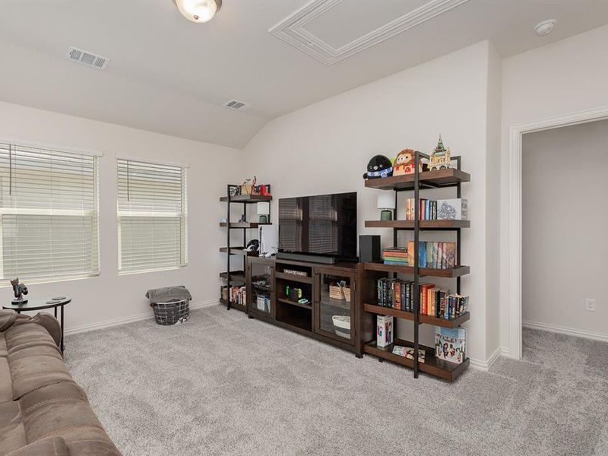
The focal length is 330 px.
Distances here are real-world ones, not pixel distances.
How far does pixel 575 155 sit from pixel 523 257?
1.19 metres

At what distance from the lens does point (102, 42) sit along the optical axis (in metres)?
2.55

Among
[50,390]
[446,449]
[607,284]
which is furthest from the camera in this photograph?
[607,284]

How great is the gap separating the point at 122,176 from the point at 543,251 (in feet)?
16.2

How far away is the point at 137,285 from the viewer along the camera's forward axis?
13.1 feet

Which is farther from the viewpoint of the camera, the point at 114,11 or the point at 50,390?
the point at 114,11

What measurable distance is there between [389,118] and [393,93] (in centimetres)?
24

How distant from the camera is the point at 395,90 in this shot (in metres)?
3.16

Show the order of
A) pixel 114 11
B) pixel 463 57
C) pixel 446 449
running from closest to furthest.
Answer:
1. pixel 446 449
2. pixel 114 11
3. pixel 463 57

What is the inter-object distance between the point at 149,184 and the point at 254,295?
1949mm

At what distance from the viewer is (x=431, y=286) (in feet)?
8.86

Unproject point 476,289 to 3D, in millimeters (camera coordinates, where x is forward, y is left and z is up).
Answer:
(2697, -1406, -501)

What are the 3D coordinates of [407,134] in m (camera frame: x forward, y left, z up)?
(3.08, -0.97, 0.87)

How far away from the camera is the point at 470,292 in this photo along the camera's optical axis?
2.73 m

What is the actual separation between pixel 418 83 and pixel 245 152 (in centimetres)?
277

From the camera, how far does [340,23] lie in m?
2.40

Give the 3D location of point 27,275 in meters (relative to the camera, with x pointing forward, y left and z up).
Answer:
(3.27, 2.83, -0.49)

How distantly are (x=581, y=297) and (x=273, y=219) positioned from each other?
11.6 ft

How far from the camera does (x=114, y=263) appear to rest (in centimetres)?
382

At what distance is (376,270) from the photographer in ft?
9.82

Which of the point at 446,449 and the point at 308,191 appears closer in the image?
the point at 446,449

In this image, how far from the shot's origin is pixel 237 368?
2.66 metres

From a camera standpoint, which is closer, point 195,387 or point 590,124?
point 195,387
